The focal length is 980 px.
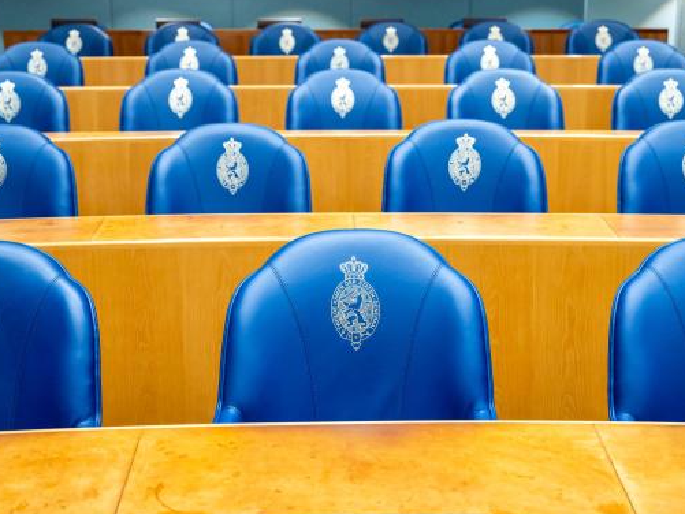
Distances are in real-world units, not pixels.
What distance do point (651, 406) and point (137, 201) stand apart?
244cm

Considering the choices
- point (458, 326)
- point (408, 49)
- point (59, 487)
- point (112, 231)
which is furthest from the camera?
point (408, 49)

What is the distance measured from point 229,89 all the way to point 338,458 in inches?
134

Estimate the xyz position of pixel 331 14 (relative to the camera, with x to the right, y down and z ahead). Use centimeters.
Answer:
(-15, -327, 1316)

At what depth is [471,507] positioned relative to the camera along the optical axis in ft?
4.08

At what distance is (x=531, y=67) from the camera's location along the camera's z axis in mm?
6166

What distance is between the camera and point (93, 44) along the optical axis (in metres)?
8.56

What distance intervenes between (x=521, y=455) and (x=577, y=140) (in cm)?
266

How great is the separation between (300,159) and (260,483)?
72.8 inches

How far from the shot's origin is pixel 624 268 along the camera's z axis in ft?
7.89

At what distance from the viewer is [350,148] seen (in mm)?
3909

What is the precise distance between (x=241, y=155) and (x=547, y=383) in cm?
120

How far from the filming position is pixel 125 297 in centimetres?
238

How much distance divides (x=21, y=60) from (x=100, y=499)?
17.9 ft

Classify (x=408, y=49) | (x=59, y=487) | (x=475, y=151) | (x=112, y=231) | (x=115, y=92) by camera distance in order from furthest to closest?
(x=408, y=49), (x=115, y=92), (x=475, y=151), (x=112, y=231), (x=59, y=487)

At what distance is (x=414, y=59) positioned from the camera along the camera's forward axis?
6908 mm

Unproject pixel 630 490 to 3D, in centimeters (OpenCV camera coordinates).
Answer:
(38, 30, 128)

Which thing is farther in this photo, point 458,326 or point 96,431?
point 458,326

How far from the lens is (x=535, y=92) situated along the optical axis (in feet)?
14.5

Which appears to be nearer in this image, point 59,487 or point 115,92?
point 59,487

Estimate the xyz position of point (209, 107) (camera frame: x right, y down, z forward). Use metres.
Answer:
(-0.61, -0.69, 4.51)

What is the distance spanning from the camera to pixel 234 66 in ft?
20.6

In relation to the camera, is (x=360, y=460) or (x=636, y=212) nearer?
(x=360, y=460)
